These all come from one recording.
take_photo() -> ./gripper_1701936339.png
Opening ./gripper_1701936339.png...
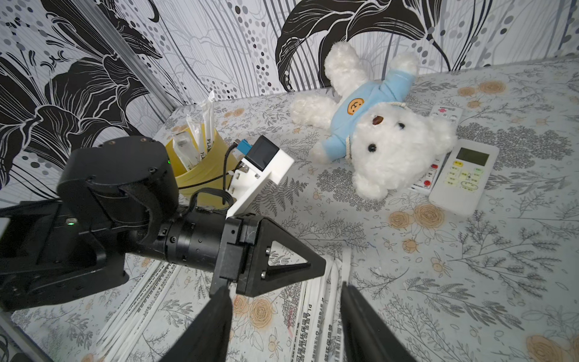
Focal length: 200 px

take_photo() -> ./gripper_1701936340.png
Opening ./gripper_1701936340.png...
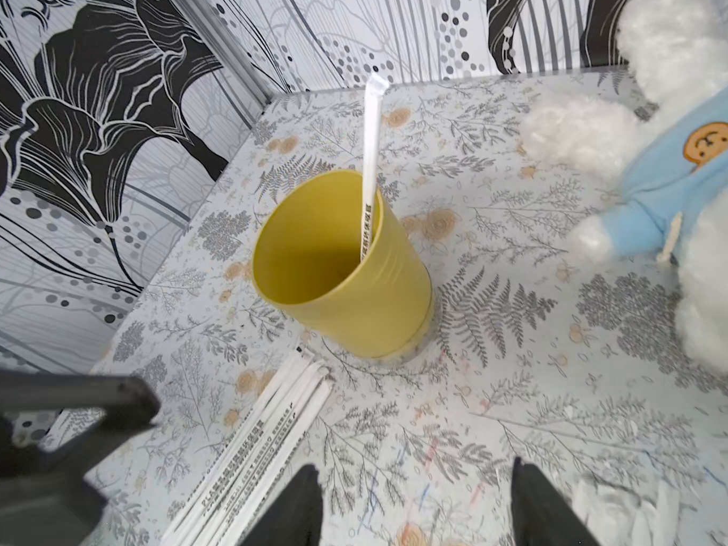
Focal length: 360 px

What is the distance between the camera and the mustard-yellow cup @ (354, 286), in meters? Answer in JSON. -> {"value_m": 0.246}
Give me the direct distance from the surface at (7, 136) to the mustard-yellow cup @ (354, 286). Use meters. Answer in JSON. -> {"value_m": 0.609}
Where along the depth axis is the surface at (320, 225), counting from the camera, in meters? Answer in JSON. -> {"value_m": 0.342}
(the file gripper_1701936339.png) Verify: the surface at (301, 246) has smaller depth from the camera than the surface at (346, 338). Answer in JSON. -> {"value": false}
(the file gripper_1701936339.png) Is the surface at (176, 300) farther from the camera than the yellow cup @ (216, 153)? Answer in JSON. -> {"value": true}
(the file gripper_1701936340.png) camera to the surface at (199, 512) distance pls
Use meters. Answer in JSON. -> {"value_m": 0.394}
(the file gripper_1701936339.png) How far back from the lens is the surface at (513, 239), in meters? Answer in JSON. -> {"value_m": 0.262}
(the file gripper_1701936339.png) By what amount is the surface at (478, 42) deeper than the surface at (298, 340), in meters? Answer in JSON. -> {"value_m": 0.161}
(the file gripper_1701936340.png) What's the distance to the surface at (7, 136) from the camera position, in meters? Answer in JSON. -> {"value_m": 0.577}
